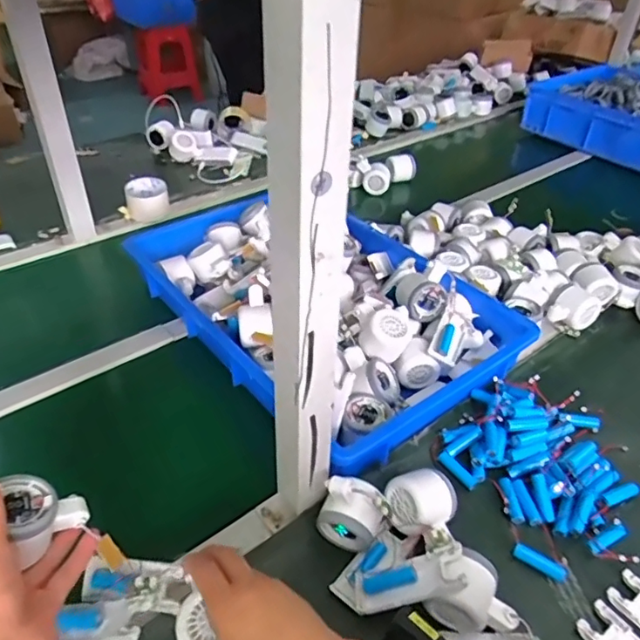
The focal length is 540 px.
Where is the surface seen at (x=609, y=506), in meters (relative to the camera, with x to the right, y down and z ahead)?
(0.324, 0.208, 0.601)

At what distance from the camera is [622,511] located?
59.7cm

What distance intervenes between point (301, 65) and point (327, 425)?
12.84 inches

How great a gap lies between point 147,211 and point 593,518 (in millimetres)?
945

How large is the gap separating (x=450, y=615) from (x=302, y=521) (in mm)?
167

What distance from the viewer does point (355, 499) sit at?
0.520 meters

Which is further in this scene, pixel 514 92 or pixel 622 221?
pixel 514 92

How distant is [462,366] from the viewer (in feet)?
2.439

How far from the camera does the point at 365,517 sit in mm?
524

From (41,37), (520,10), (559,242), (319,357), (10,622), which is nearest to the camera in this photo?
(10,622)

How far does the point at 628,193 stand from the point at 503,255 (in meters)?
0.589

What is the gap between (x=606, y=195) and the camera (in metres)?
1.322

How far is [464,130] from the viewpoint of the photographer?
172.4cm

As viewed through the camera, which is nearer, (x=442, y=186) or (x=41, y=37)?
(x=41, y=37)

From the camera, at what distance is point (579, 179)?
1.345 meters

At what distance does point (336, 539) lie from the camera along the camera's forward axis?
1.799ft

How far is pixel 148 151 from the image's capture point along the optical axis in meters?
1.438

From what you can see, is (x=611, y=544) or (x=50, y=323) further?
(x=50, y=323)

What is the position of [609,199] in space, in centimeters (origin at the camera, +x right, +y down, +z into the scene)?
(70.8, -29.6, 131.6)

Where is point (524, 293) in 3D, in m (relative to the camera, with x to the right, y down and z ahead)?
(0.328, -0.043, 0.861)

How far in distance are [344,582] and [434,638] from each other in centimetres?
13.3

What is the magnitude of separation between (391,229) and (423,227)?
0.075 m

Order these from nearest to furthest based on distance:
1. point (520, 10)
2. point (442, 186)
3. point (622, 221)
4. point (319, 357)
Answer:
point (319, 357) → point (622, 221) → point (442, 186) → point (520, 10)
